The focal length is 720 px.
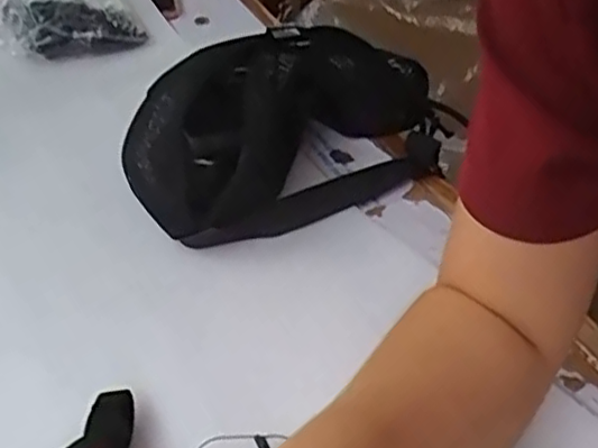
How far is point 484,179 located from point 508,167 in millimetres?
16

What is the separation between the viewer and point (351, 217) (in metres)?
0.52

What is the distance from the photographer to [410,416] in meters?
0.27

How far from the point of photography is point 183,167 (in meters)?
0.51

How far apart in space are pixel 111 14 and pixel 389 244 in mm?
408

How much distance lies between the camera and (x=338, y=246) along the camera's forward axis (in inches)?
20.27

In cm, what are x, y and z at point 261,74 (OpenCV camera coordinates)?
(-2.6, -10.6, 51.4)

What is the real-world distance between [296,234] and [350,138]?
12.4cm

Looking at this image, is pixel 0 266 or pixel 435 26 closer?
pixel 0 266

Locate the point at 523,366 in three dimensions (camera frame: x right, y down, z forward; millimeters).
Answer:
(102, 65, 326)

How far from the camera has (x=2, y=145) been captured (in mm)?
727

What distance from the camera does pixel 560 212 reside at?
0.989ft

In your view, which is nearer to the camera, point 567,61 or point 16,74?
point 567,61

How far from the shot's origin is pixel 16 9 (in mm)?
719

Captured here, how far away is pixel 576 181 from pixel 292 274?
0.25 m

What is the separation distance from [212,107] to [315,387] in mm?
209

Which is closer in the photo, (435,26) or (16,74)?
(16,74)

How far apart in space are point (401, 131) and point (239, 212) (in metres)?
0.19

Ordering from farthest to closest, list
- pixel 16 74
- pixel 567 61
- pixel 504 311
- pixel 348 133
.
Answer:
pixel 16 74, pixel 348 133, pixel 504 311, pixel 567 61

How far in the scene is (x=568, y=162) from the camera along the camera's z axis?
288 mm

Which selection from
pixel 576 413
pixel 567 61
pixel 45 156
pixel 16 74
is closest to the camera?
pixel 567 61

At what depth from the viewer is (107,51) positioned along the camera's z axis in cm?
70.5

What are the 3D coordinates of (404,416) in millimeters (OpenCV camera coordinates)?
(39, 71, 265)
